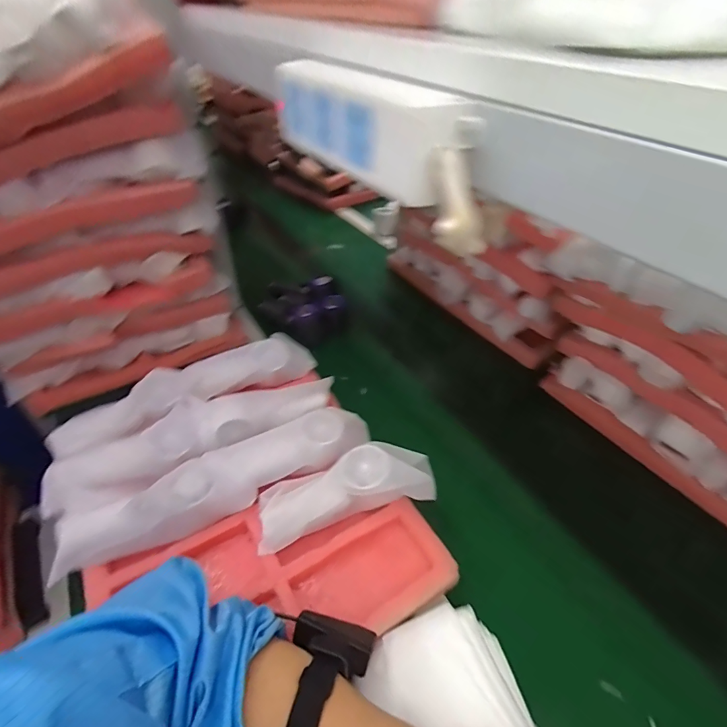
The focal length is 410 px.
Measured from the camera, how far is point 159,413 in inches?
21.25

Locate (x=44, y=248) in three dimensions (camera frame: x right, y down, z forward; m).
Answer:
(-0.401, -0.145, 0.518)

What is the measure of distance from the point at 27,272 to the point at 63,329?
0.277ft

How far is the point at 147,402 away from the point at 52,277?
22.2 centimetres

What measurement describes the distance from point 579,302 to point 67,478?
0.698 meters

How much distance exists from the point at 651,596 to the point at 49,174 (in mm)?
960

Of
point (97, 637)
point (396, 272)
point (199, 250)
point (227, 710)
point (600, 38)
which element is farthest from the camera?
point (396, 272)

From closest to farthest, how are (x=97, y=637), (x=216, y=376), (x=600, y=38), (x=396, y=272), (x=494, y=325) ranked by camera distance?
(x=600, y=38) < (x=97, y=637) < (x=216, y=376) < (x=494, y=325) < (x=396, y=272)

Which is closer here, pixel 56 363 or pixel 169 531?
pixel 169 531

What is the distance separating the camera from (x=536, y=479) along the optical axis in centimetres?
70.7

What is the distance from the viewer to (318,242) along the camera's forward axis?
4.926ft

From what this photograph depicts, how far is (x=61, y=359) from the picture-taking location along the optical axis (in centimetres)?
60.9

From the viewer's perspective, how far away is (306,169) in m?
1.377

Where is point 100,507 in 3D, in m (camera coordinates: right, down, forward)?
(-0.277, 0.152, 0.434)

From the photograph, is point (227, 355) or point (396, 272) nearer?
point (227, 355)

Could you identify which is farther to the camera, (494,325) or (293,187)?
(293,187)

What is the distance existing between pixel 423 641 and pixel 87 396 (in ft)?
1.874

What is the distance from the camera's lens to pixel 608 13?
0.197 meters

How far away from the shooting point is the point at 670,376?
543mm

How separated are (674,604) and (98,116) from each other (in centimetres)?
96.2

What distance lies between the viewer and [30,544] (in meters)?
0.742

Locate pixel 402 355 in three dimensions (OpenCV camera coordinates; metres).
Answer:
(0.099, -0.021, 1.033)

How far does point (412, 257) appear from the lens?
0.929m
